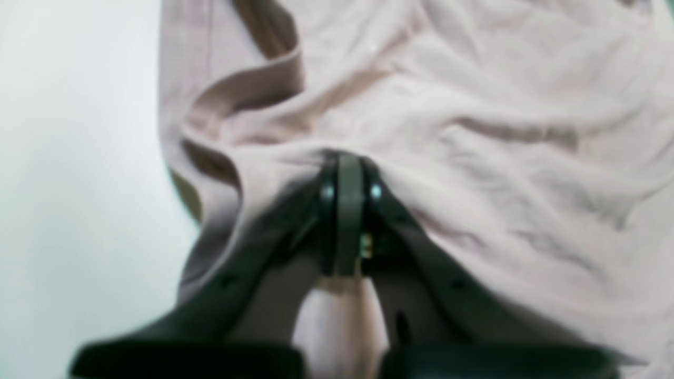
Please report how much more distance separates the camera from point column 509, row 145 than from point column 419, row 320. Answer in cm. 9.5cm
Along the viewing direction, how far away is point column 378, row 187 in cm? 9.9cm
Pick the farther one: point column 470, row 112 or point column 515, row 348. point column 470, row 112
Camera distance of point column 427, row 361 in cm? 4.1cm
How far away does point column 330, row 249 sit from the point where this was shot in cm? 10.3cm
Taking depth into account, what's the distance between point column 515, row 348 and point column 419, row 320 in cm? 2.8cm
